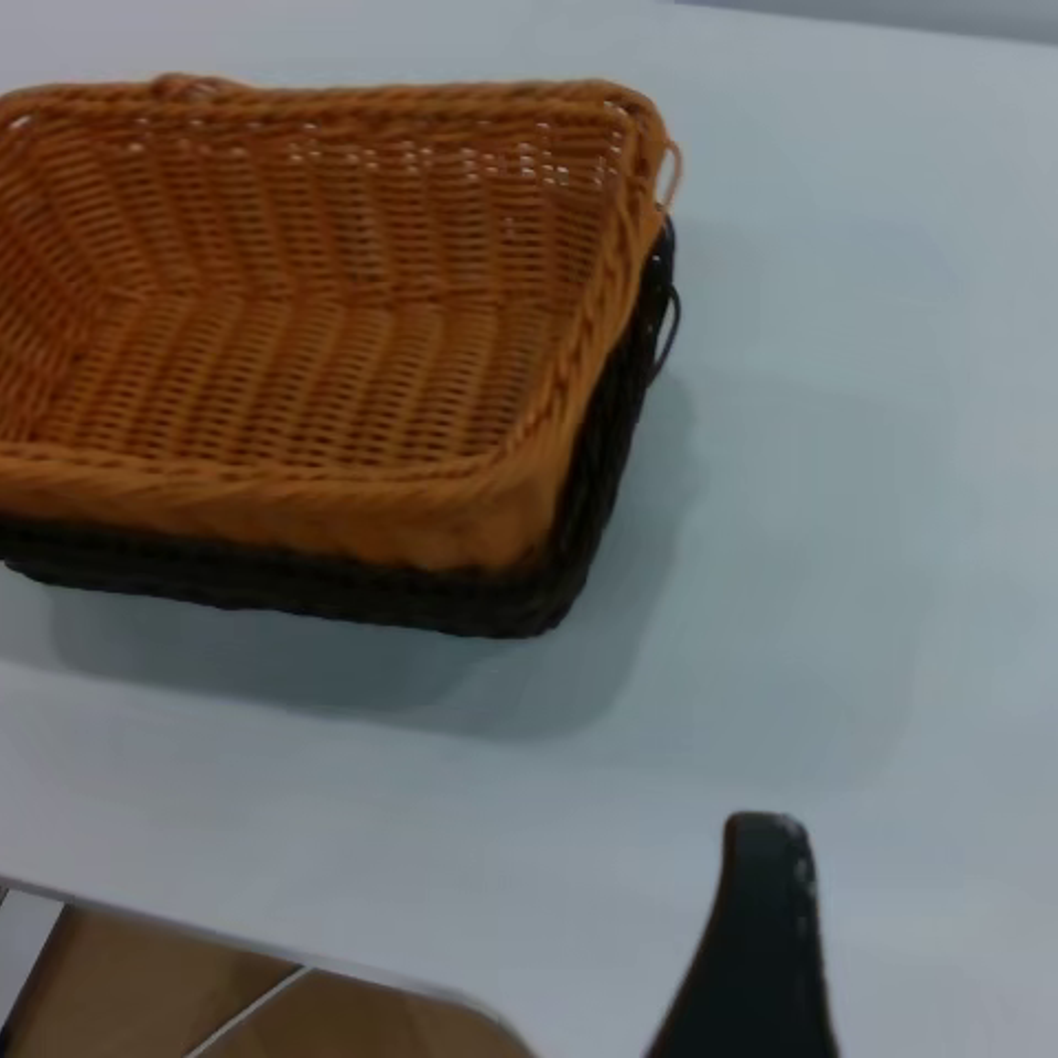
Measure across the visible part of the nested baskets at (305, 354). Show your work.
True size ≈ 21.4 cm
Edge pixels: (303, 614), (309, 91)
Size in the image = sqrt((309 - 303)^2 + (614 - 91)^2) = 523 px
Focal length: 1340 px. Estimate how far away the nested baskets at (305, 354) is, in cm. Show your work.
Distance from the camera = focal length * true size / size in the image = 1340 * 21.4 / 523 = 54.8 cm
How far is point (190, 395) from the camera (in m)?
0.591
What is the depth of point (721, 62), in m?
0.727
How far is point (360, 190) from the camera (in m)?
0.565
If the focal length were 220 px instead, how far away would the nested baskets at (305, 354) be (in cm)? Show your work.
Distance from the camera = focal length * true size / size in the image = 220 * 21.4 / 523 = 9.0 cm
